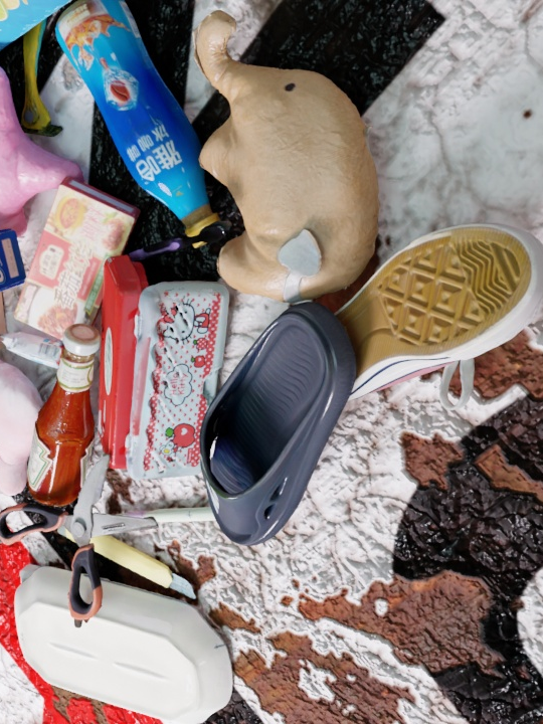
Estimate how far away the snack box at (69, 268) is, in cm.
86.5
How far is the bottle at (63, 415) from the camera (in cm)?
90.7
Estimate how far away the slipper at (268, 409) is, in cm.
76.2
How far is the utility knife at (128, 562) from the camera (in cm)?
96.7
